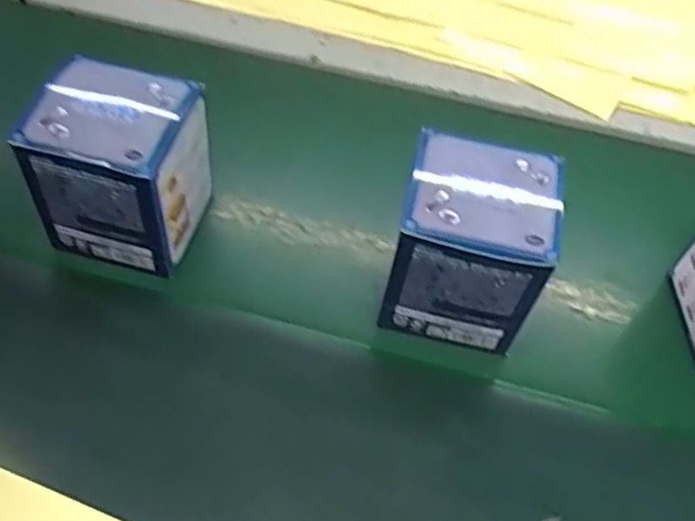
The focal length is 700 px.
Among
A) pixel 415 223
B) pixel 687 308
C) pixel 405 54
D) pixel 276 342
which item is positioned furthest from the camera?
pixel 405 54

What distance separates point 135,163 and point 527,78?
347mm

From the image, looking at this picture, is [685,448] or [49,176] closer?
[49,176]

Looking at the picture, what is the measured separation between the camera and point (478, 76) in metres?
0.589

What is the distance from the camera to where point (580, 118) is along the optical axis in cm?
56.5

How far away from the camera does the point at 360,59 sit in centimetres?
59.9

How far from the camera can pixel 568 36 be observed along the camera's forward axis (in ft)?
2.006

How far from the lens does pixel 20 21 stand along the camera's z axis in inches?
25.09

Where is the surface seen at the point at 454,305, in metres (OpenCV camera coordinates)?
(0.059, 0.026, 0.396)

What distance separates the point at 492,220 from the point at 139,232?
0.654 feet

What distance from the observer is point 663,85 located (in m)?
0.574

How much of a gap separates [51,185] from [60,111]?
41mm

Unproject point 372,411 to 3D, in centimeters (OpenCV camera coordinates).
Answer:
(1.4, 8.6, 39.1)

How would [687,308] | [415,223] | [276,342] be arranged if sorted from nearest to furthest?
[415,223] → [276,342] → [687,308]

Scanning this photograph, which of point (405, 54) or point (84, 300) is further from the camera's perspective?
point (405, 54)

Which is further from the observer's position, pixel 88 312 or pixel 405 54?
pixel 405 54

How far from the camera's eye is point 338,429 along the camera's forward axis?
38.1 centimetres

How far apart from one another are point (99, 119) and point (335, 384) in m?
0.199

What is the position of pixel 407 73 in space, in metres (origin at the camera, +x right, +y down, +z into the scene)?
(0.050, -0.155, 0.601)

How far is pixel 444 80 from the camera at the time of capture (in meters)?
0.594

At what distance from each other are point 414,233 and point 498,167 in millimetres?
66

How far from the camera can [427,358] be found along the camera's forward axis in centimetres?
43.1

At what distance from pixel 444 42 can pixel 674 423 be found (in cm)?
34.1
